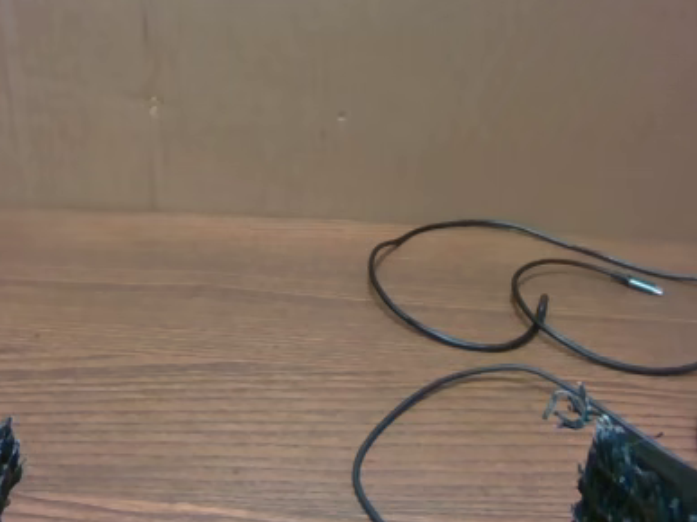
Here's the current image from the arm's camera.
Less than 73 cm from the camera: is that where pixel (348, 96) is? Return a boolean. true
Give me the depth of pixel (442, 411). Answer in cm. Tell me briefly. Close to 37.8 cm.
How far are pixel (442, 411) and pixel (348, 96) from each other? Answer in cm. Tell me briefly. About 33.1 cm, straight-line.
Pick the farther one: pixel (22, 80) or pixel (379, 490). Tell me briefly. Pixel (22, 80) is farther.
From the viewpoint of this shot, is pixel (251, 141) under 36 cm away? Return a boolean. false
